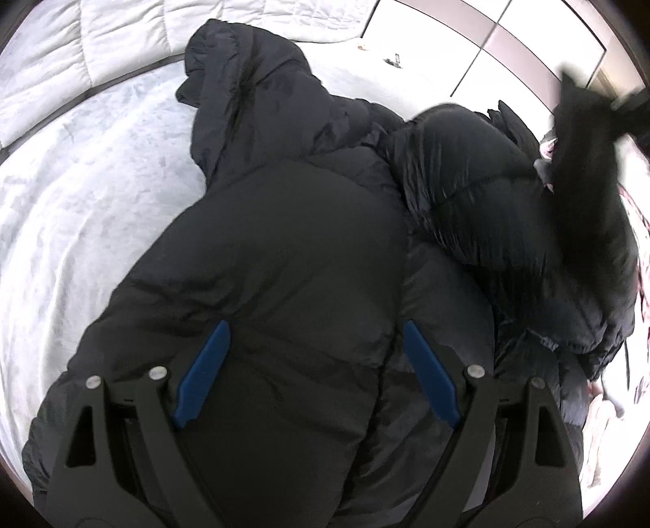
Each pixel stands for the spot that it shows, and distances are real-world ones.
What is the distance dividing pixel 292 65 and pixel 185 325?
32.2cm

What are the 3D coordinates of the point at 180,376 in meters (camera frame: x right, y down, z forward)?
(-0.045, 0.039, 0.067)

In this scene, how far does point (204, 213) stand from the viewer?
0.145 m

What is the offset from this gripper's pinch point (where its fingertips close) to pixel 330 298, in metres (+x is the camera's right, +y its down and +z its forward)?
(0.009, -0.012, 0.012)

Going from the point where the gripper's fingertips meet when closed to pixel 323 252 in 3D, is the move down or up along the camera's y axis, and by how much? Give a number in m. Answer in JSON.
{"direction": "up", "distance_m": 0.039}

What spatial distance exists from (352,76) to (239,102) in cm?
51.7

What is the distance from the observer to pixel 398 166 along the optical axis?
0.800 ft

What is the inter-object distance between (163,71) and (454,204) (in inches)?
17.72

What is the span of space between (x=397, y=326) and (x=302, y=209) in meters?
0.102

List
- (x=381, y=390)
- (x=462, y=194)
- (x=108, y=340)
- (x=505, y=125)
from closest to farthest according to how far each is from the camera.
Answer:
1. (x=108, y=340)
2. (x=381, y=390)
3. (x=462, y=194)
4. (x=505, y=125)

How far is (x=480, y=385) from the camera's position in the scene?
61 mm

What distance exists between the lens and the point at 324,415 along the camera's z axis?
0.111m

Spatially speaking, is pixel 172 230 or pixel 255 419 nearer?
pixel 255 419

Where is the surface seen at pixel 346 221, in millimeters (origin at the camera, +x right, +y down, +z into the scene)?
(21, -25, 171)

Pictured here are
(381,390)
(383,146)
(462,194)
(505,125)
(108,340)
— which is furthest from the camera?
(505,125)

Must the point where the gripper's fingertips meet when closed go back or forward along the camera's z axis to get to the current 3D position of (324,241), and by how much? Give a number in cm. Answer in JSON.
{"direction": "forward", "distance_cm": 2.6}

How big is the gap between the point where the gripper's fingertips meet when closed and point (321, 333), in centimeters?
0.8

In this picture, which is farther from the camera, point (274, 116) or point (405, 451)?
point (274, 116)

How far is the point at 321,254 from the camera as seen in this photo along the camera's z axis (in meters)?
0.152

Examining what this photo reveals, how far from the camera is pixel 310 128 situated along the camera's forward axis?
0.204m

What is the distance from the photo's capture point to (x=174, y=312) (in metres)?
0.113

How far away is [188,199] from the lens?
0.207m

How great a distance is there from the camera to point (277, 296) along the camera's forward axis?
0.134 metres

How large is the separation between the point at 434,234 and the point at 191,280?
0.721ft

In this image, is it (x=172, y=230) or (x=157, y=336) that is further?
(x=172, y=230)

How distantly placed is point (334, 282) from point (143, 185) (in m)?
0.205

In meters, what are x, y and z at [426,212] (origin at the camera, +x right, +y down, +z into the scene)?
(0.113, -0.047, 0.236)
